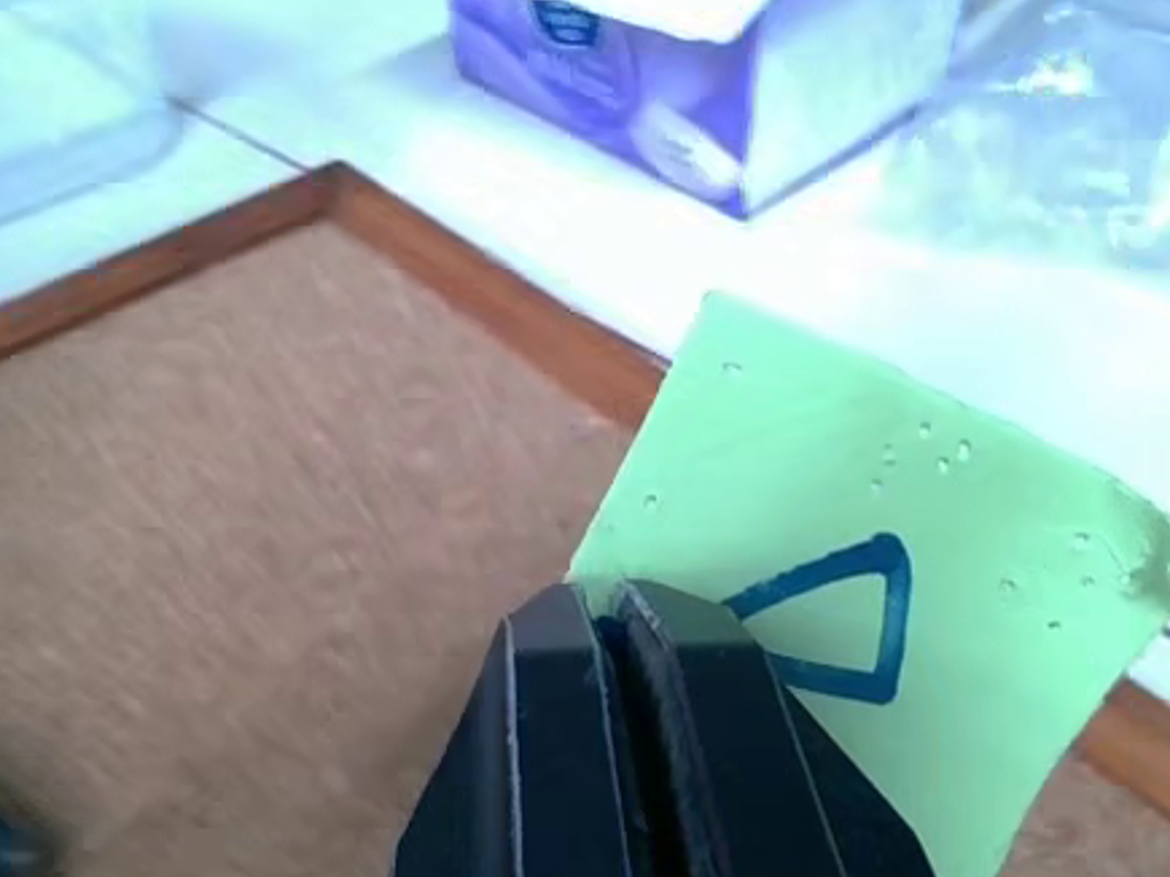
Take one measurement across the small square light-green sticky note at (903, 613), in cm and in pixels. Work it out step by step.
Actual size: about 5.0 cm
Edges: (636, 440), (1080, 729)
Size in pixels = sqrt((1080 - 636)^2 + (729 - 440)^2) = 530 px
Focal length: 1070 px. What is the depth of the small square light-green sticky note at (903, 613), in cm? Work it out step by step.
Depth = focal length * actual size / size in pixels = 1070 * 5.0 / 530 = 10.1 cm
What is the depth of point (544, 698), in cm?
7.4
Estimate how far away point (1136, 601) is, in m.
0.10
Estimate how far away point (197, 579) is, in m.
0.19
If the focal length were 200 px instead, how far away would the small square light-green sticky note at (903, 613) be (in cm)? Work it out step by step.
Depth = focal length * actual size / size in pixels = 200 * 5.0 / 530 = 1.9 cm
